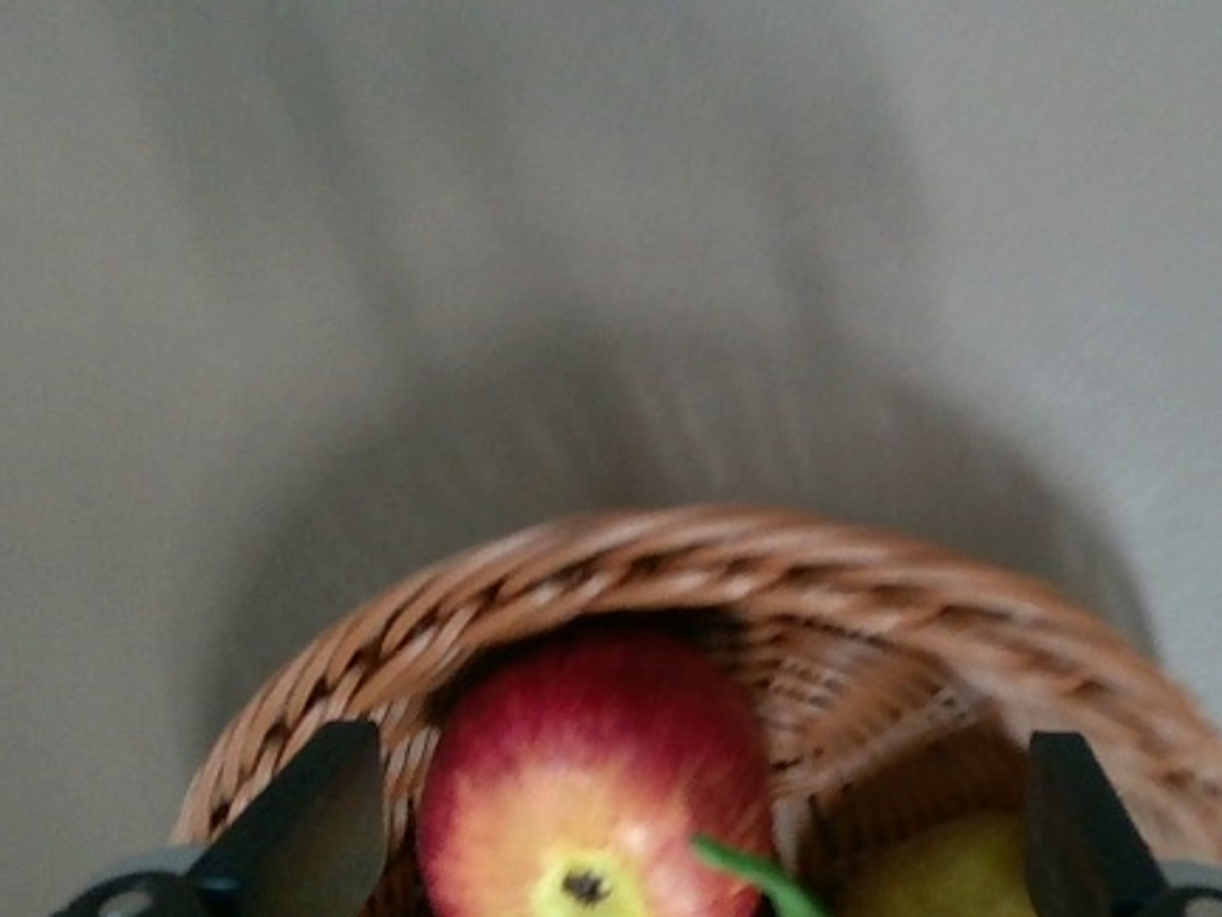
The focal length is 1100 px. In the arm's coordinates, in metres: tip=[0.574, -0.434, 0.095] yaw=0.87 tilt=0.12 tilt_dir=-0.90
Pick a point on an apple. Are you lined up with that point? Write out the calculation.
Apple: pixel (606, 748)
Where the gripper would land: (732, 618)
Offset right in the image: about -0.021 m
Offset up in the image: about -0.008 m
Image right, in the arm's axes = (cos(yaw), sin(yaw)) = (cos(0.87), sin(0.87)) = (0.645, 0.764)
Image up, in the arm's axes = (-sin(yaw), cos(yaw)) = (-0.764, 0.645)
Move = offset right * image right + offset up * image up = -0.021 * (0.645, 0.764) + (-0.008) * (-0.764, 0.645) = (-0.007, -0.021) m
Target = tip + move = (0.574, -0.434) + (-0.007, -0.021) = (0.567, -0.455) m
Length of the move = sqrt((-0.007)^2 + (-0.021)^2) = 0.022 m
Lined up (within 0.02 m)? 0.022 >= 0.02, so no
